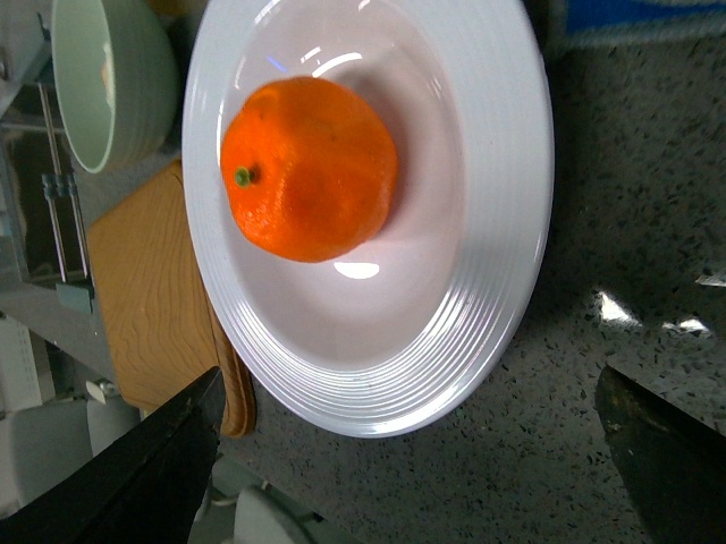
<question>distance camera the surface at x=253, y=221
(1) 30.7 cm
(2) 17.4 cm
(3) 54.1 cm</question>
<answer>(2)</answer>
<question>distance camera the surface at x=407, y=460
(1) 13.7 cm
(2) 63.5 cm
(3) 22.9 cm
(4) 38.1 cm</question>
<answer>(3)</answer>
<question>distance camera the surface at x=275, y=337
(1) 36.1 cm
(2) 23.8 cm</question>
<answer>(2)</answer>
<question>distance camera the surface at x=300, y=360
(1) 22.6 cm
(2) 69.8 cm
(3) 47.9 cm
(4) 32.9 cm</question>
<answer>(1)</answer>
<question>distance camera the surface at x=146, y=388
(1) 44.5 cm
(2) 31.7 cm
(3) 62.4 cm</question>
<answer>(1)</answer>
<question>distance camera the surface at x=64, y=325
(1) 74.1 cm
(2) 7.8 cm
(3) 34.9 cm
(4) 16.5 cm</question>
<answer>(1)</answer>
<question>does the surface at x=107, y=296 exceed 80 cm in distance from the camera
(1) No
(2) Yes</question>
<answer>(1)</answer>
